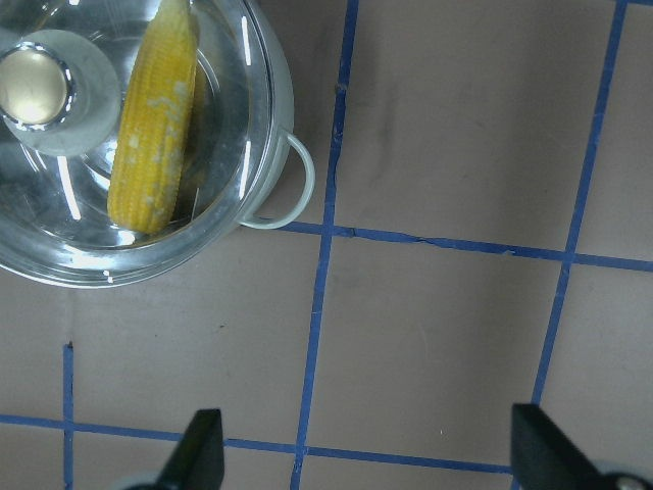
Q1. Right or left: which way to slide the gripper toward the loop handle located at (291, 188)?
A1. Left

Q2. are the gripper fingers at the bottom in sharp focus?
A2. no, they look dark and blurry.

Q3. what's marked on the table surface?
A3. a grid of blue lines

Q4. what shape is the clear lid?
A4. round

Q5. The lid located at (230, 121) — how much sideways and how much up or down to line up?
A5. Left by 9.3 centimeters / up by 13.7 centimeters

